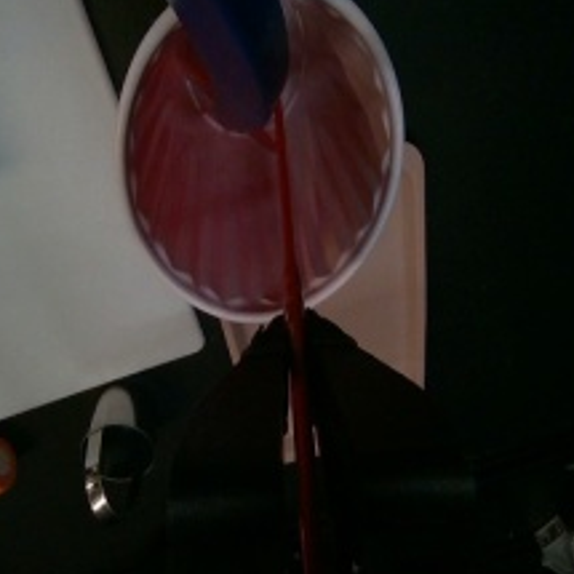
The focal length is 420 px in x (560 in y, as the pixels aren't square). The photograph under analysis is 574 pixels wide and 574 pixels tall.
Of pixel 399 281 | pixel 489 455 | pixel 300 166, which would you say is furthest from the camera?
pixel 489 455

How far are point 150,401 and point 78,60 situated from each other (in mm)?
209

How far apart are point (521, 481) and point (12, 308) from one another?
0.532 metres

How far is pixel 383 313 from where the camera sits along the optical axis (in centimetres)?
34.4

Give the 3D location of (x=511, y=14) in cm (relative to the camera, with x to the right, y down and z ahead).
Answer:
(13.1, -11.9, 24.5)

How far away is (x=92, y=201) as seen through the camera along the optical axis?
0.845 feet

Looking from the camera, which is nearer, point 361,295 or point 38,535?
point 361,295

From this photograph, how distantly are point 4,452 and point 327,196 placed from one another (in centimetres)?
32.6

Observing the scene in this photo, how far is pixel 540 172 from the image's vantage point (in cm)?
30.2

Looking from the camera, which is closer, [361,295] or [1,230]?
[1,230]

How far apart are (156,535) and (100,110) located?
35.4 centimetres

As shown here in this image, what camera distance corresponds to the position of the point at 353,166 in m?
0.175

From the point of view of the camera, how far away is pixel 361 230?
0.171 m

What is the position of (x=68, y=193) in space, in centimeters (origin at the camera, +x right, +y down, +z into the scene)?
(-13.5, -4.3, 25.2)

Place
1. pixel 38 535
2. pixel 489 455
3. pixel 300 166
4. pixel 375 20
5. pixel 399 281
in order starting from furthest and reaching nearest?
pixel 489 455
pixel 38 535
pixel 399 281
pixel 375 20
pixel 300 166

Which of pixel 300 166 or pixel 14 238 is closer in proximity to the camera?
pixel 300 166

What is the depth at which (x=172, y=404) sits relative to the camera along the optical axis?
1.165ft

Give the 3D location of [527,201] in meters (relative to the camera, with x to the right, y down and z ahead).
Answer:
(0.178, -0.048, 0.313)

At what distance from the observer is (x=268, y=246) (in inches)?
7.62

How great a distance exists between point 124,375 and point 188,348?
2.18 inches

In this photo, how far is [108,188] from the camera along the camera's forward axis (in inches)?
10.04

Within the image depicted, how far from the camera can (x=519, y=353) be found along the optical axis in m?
0.399

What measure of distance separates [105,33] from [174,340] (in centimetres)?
16.8
